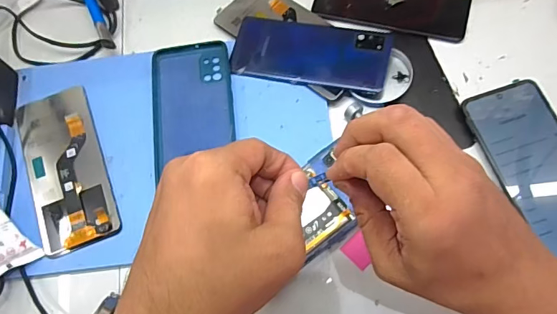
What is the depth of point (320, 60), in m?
0.414
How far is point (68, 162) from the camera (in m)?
0.399
